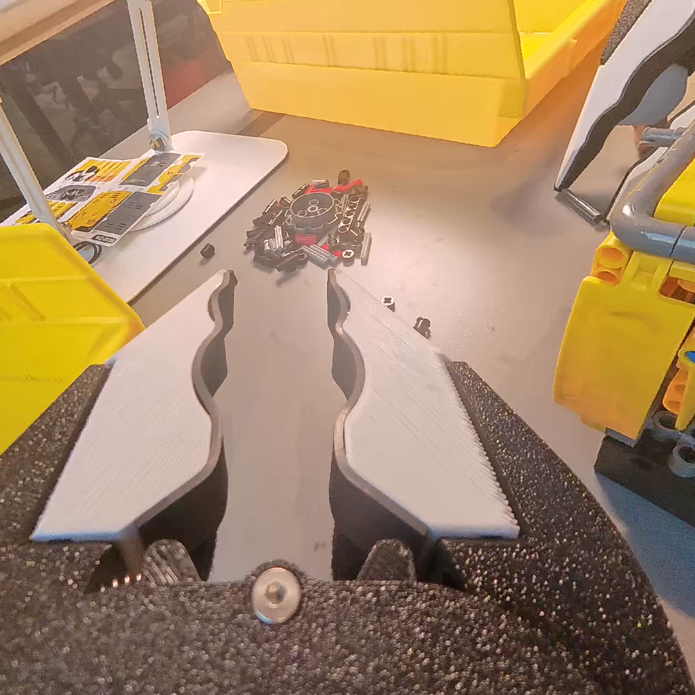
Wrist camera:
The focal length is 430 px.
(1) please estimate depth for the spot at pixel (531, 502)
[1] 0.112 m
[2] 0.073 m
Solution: 2
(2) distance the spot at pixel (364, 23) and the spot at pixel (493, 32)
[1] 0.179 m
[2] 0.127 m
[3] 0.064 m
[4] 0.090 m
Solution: 4
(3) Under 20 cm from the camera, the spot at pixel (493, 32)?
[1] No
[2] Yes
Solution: 1
